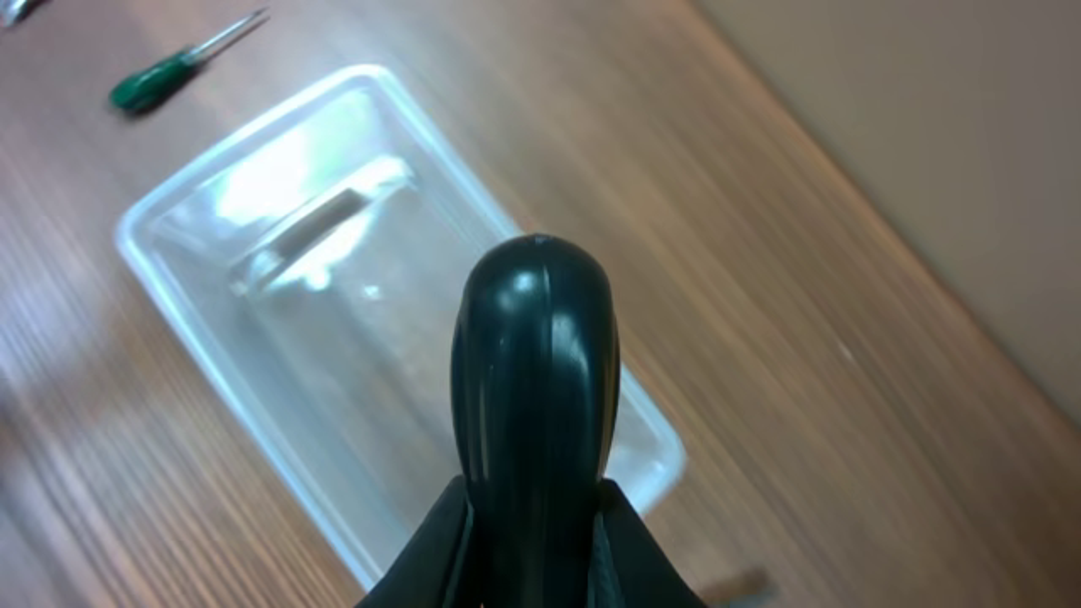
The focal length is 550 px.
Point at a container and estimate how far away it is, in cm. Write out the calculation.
Pixel: (301, 247)
Endpoints: (233, 410), (501, 210)
Apparent size = √((501 − 233)² + (410 − 210)²) = 334 px
Physical size ≈ 24.3 cm
Depth = focal length × physical size / apparent size = 550 × 24.3 / 334 = 40.0 cm
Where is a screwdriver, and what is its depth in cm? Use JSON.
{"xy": [144, 90], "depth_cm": 41.2}
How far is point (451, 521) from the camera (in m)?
0.074
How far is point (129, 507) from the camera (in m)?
0.372
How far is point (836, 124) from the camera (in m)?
0.438
